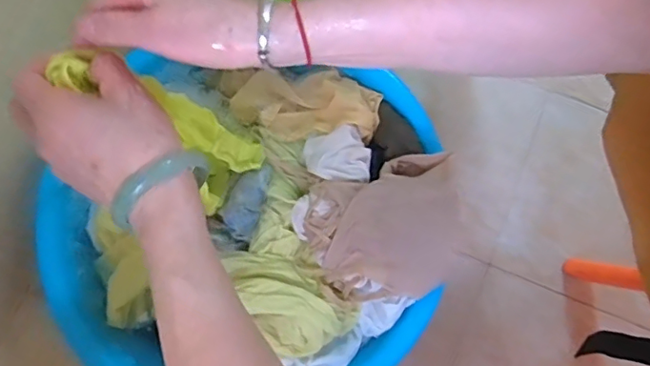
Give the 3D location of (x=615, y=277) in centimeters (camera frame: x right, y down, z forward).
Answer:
(41.0, 13.4, 77.6)

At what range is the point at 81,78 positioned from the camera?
35.7cm

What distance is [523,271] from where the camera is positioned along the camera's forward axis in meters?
0.83

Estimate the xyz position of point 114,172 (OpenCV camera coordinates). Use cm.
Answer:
(-12.3, -0.6, 32.2)

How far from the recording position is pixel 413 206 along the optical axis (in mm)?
632

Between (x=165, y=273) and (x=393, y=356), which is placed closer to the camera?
(x=165, y=273)

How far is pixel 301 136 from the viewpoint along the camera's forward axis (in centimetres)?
71.0

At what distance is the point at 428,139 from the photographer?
0.69 metres

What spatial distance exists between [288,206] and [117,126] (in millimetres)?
368

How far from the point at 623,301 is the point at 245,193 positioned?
0.58 meters

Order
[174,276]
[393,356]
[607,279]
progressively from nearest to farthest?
[174,276] < [393,356] < [607,279]

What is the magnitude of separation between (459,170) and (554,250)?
0.19 m

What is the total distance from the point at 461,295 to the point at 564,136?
32.1 centimetres

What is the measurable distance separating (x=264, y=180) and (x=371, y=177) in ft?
0.44

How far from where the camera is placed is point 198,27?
321 millimetres

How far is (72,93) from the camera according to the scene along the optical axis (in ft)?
1.09

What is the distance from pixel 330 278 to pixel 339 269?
0.072ft

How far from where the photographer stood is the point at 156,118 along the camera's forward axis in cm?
33.7

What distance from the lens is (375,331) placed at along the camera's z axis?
0.66m

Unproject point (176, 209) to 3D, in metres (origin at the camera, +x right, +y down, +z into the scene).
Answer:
(-0.084, 0.015, 0.313)

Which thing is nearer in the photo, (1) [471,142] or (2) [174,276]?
(2) [174,276]

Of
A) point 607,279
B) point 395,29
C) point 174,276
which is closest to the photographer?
point 174,276

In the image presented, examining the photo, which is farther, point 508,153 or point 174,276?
point 508,153
